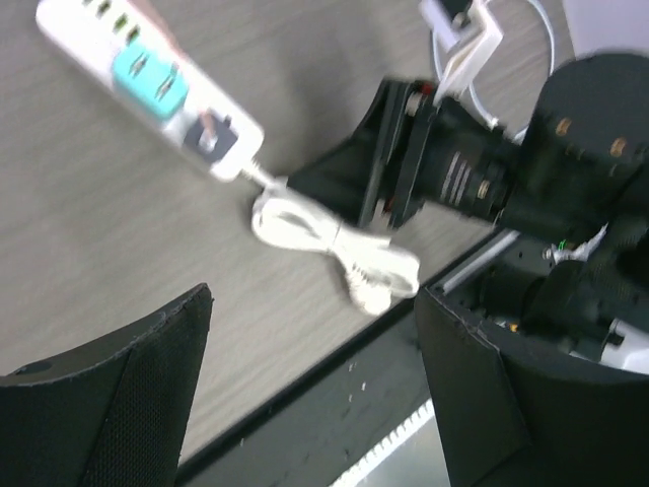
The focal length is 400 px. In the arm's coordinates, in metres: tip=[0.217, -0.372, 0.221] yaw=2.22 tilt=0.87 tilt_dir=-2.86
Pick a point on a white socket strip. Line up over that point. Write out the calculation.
White socket strip: pixel (86, 35)
Spot straight below the gripper: (221, 248)
Offset right in the image ≈ -0.091 m
Offset up in the image ≈ 0.147 m
Image right, in the arm's axes = (cos(yaw), sin(yaw)) = (cos(2.22), sin(2.22)) = (-0.605, 0.797)
Image up, in the arm's axes = (-sin(yaw), cos(yaw)) = (-0.797, -0.605)
Move = offset right · image right + offset up · image up = -0.091 · (-0.605, 0.797) + 0.147 · (-0.797, -0.605) = (-0.062, -0.161) m
Target = tip + move = (0.217, -0.372) + (-0.062, -0.161) = (0.155, -0.533) m
Length of the move = √((-0.062)² + (-0.161)²) = 0.173 m
Lined up before the move (within 0.02 m)? 0.173 ≥ 0.02, so no
